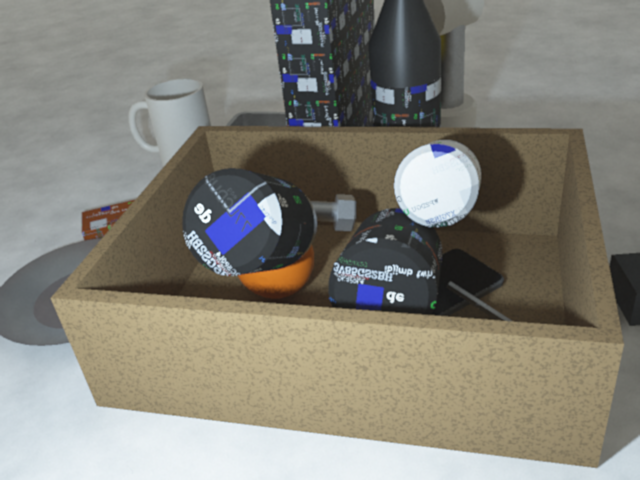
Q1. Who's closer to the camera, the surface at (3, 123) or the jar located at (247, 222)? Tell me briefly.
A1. The jar located at (247, 222) is the nearer one.

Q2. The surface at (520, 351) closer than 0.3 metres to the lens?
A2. No

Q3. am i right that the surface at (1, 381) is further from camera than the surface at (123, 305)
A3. Yes

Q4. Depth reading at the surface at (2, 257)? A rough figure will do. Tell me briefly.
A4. 0.78 metres or so.

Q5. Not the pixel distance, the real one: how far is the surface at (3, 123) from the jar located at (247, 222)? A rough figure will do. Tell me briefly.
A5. Just about 0.82 metres.

